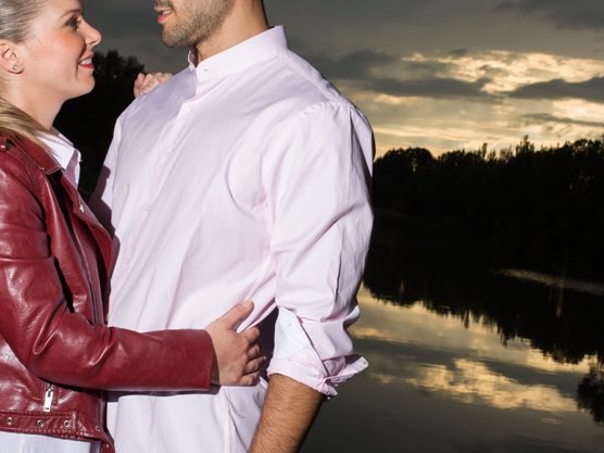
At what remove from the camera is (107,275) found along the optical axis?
205cm

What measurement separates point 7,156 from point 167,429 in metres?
0.62

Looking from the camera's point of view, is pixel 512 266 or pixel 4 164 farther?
pixel 512 266

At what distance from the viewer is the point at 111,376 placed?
5.56 feet

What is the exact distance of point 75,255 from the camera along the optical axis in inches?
71.2

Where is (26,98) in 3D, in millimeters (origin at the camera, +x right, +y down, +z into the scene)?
(-562, -262, 1959)

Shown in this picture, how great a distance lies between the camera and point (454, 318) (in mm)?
20600

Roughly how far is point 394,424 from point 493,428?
1.41m

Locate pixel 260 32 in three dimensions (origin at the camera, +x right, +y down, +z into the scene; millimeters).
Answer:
(-97, -450, 2235)

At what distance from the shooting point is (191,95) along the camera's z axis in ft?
7.46

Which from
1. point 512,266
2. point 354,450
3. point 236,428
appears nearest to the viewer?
point 236,428

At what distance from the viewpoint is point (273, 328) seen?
2.20 meters

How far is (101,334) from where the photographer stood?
1688 millimetres

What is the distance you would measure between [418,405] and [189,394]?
10.6 m

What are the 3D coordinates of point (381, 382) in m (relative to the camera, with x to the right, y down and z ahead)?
(1.10, 2.16, 13.39)

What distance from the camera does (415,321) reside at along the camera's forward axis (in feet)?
64.8

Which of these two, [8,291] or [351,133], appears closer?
[8,291]

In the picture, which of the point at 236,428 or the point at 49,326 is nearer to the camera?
the point at 49,326

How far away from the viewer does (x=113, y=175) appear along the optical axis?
2445mm

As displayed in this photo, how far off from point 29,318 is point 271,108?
2.13 ft

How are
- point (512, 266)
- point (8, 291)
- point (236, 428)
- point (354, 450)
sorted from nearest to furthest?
point (8, 291) < point (236, 428) < point (354, 450) < point (512, 266)

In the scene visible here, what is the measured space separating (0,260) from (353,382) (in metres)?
12.2

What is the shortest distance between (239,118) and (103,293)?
19.1 inches
